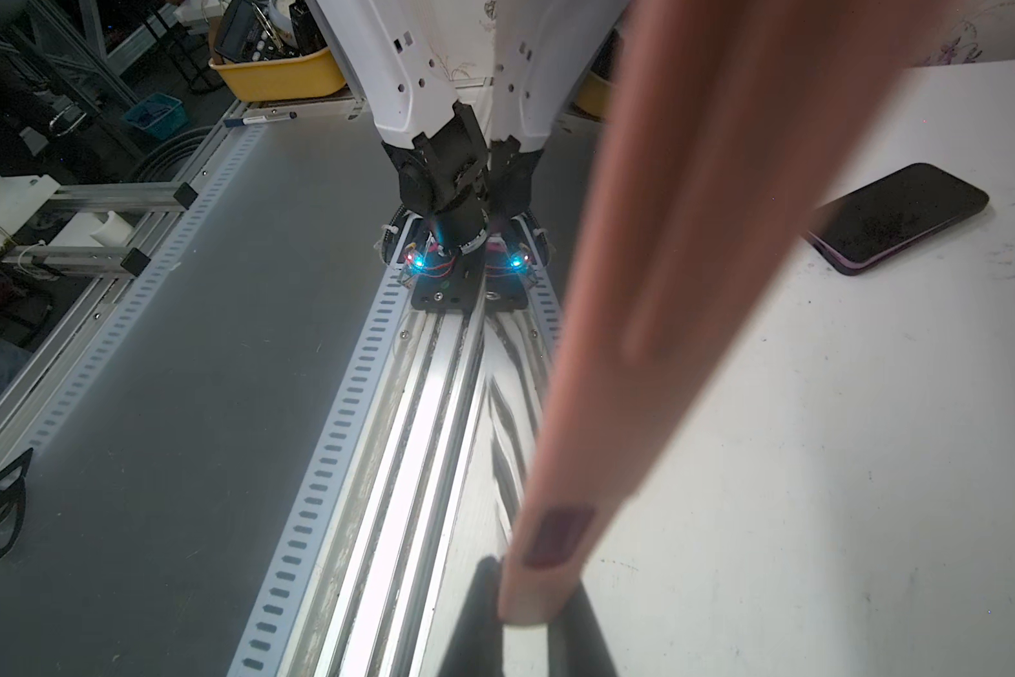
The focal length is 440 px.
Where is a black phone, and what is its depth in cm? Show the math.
Position in the image: (919, 199)
Endpoints: (818, 251), (959, 179)
Apparent size = √((959 − 818)² + (251 − 179)²) = 158 px
True size ≈ 14.3 cm
Depth = focal length × true size ÷ apparent size = 440 × 14.3 ÷ 158 = 39.8 cm
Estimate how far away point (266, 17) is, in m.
0.71
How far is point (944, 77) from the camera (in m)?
0.47
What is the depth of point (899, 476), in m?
0.30
